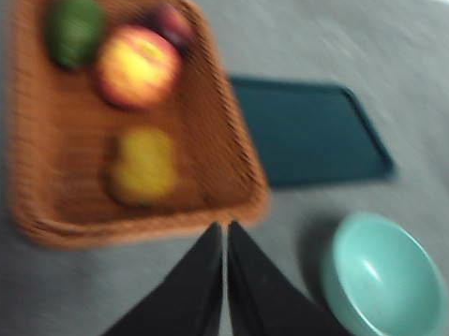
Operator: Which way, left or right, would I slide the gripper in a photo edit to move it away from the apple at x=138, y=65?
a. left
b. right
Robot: b. right
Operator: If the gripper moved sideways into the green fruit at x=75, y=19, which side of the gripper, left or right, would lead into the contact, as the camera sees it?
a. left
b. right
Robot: a. left
